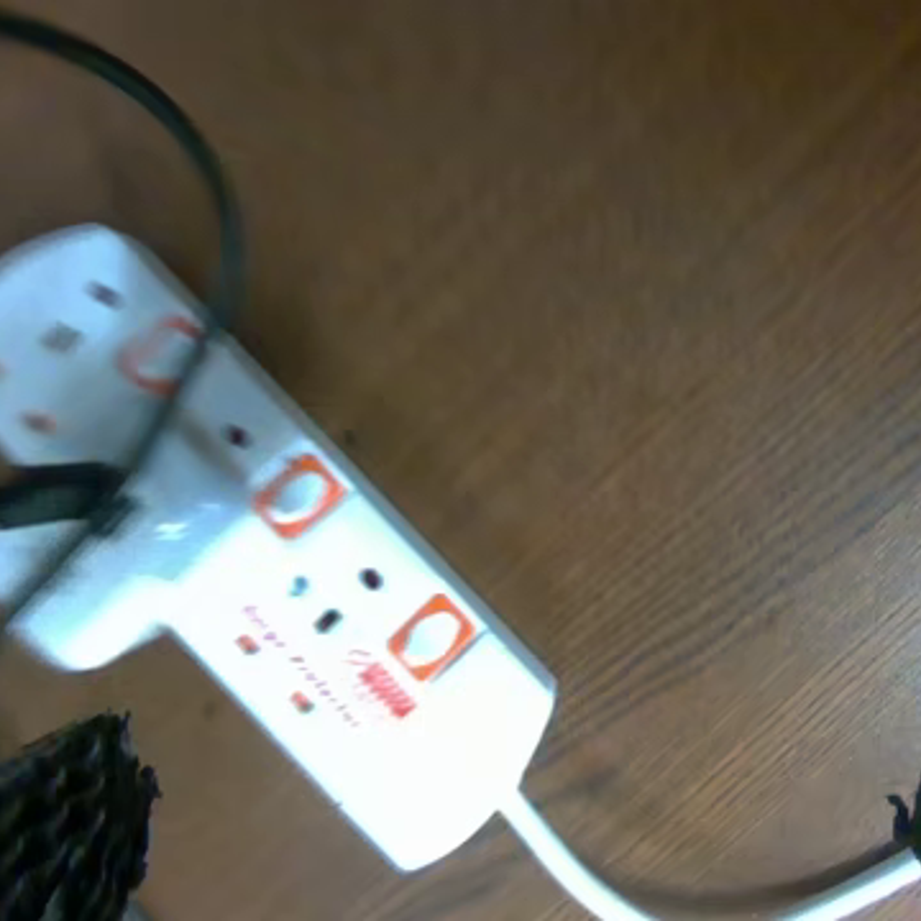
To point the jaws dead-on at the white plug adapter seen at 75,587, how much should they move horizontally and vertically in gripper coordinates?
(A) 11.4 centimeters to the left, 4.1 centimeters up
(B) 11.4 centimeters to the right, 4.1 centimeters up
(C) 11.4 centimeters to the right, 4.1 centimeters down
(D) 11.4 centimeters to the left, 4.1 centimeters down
D
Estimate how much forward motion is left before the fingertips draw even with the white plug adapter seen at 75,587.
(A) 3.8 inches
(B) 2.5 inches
A
